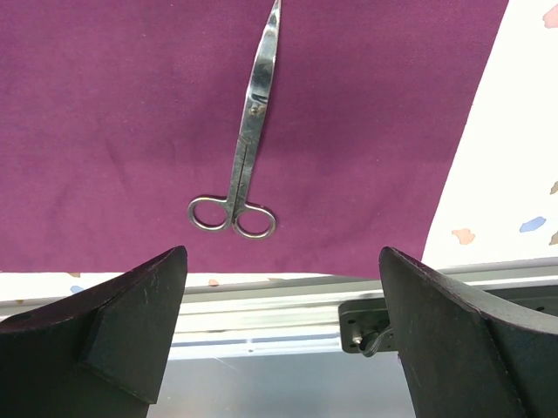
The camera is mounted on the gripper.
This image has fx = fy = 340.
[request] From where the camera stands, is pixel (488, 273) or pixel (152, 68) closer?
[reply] Pixel (152, 68).
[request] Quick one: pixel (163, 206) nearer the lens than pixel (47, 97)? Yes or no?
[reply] No.
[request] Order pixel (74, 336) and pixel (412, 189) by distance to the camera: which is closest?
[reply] Pixel (74, 336).
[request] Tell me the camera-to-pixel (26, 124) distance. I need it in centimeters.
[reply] 17.0 centimeters.
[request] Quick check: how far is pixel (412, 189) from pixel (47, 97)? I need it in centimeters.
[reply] 19.2 centimeters.
